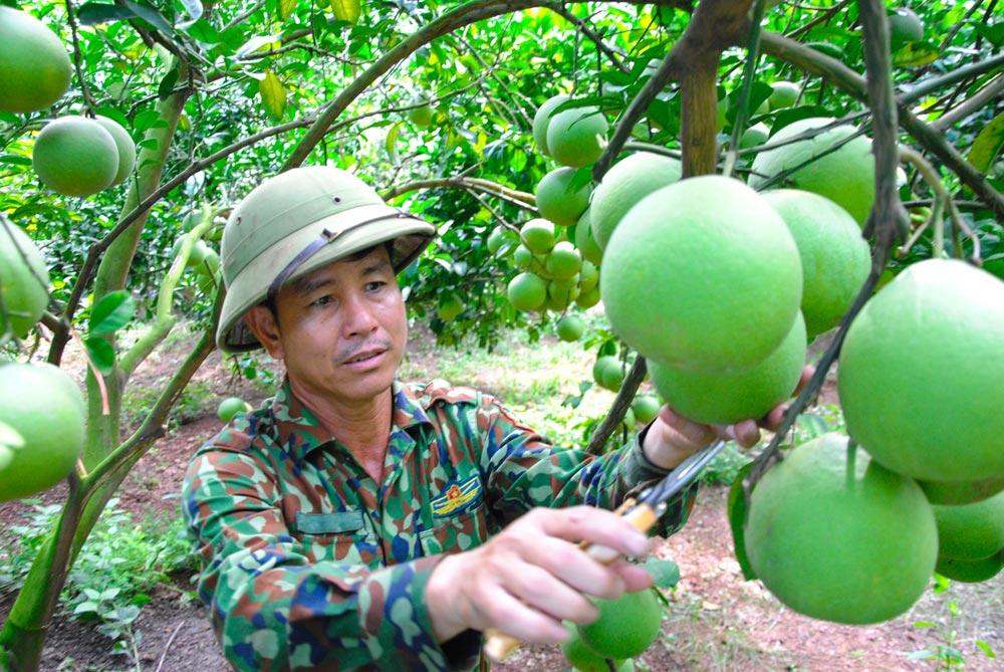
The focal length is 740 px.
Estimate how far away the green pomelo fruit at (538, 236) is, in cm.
281.4
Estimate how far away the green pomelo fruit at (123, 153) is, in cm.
172.7
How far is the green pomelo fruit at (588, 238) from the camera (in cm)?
163.1
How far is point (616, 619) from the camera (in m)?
1.546
